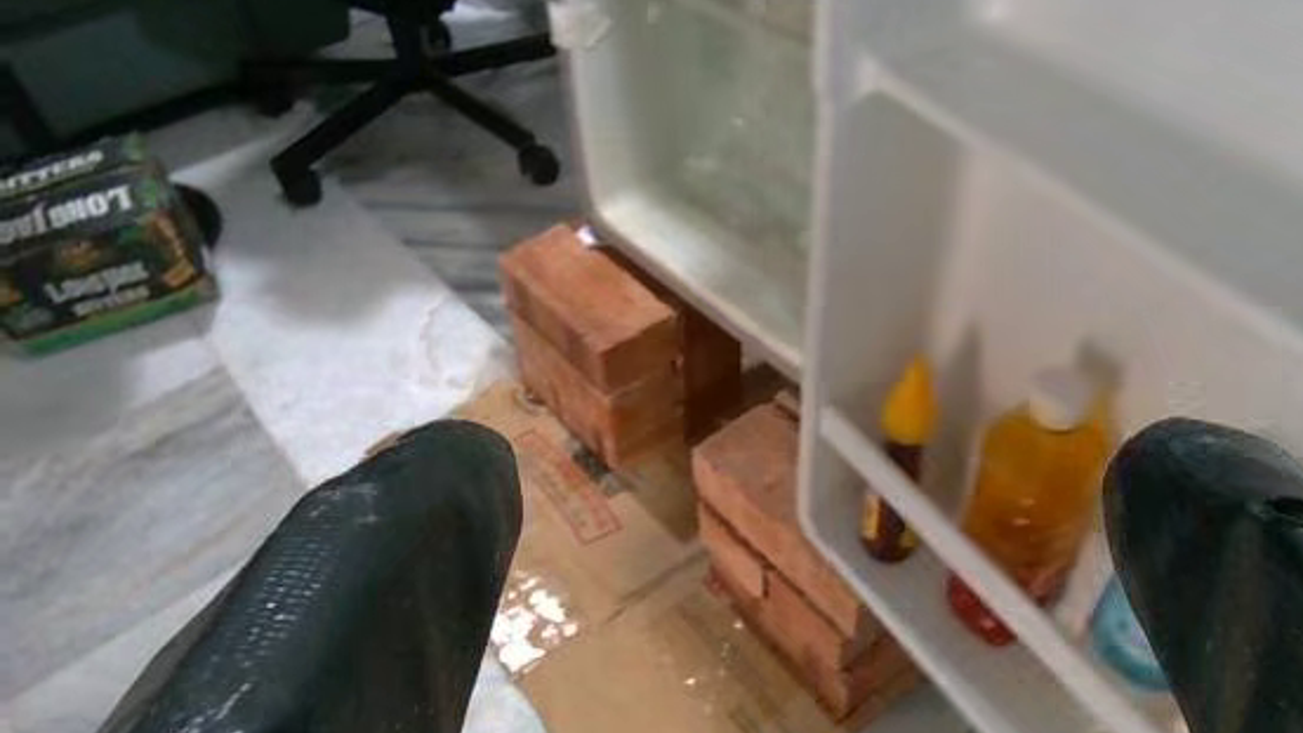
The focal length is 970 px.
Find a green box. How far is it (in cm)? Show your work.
Position in the image: (93, 239)
Edge pixels: (60, 156), (116, 332)
Span in pixels = √((116 − 60)² + (332 − 156)²) = 185 px
True span ≈ 24.1 cm
Depth = focal length × true span ÷ span in pixels = 970 × 24.1 ÷ 185 = 126.4 cm
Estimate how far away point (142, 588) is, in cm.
95.5
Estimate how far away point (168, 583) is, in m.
0.958
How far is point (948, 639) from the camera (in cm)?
57.7
